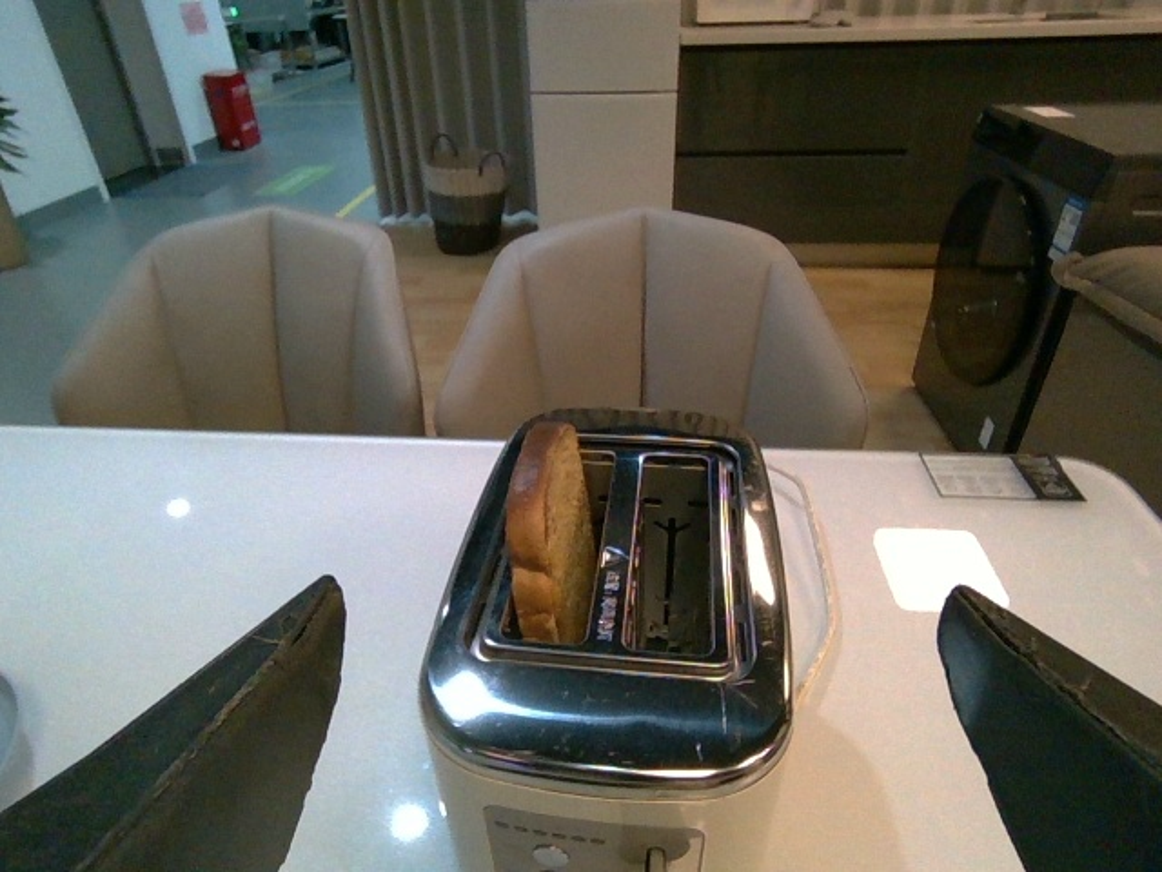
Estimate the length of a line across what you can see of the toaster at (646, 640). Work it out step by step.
Actual span ≈ 15.4 cm
Endpoints: (431, 640), (788, 640)
Span in the image = 788 - 431 = 357 px
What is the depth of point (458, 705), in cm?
28.3
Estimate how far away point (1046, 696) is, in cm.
7.9
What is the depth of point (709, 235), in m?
0.901
